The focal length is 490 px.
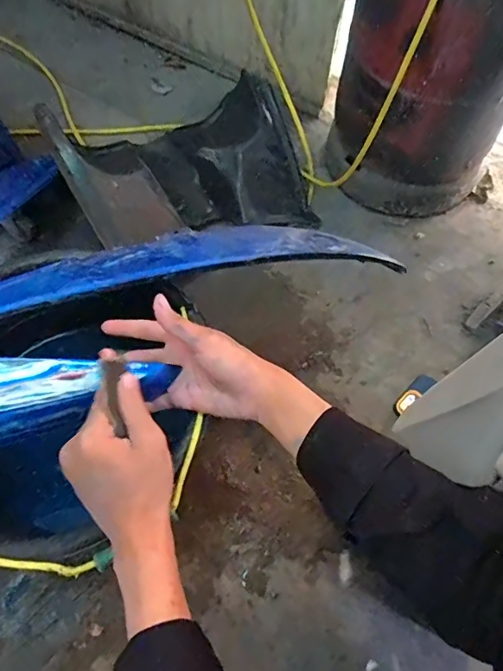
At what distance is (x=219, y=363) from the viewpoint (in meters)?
0.433

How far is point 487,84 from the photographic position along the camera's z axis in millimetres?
709

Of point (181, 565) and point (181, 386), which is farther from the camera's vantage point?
point (181, 565)

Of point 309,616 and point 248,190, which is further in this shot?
point 248,190

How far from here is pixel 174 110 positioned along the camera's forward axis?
110.2cm

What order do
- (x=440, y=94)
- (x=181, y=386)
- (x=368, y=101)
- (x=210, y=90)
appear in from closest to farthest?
1. (x=181, y=386)
2. (x=440, y=94)
3. (x=368, y=101)
4. (x=210, y=90)

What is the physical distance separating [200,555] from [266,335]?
34.7 centimetres

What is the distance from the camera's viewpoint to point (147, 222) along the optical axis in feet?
2.659

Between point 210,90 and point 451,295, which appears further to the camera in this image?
point 210,90

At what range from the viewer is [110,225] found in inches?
31.30

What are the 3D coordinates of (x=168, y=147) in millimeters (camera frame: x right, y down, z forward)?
(-161, -366, 957)

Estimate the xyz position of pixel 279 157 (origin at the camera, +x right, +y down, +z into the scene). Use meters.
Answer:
(0.053, -0.335, 0.927)

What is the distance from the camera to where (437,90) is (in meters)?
0.716

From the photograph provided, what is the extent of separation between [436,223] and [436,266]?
3.83 inches

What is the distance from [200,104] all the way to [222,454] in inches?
31.06

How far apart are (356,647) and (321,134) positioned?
3.023ft

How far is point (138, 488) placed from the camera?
1.264ft

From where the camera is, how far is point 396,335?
81.7 centimetres

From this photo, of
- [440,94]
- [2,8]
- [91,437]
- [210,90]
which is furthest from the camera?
[2,8]

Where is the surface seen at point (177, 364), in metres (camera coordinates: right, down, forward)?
(-0.070, 0.027, 0.467)

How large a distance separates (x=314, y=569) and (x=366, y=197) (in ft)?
2.096

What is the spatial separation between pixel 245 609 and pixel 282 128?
816 millimetres

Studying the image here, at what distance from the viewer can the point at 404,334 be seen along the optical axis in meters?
0.818
